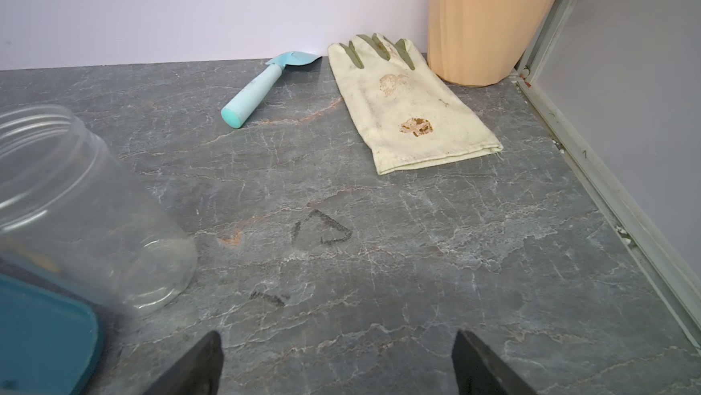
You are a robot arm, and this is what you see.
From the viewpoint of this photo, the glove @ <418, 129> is 0.295 meters away.
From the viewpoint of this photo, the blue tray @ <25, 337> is 0.187 meters away.
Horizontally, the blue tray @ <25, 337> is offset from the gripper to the left.
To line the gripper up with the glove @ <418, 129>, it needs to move 0.087 meters to the right.
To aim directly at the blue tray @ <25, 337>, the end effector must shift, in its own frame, down.
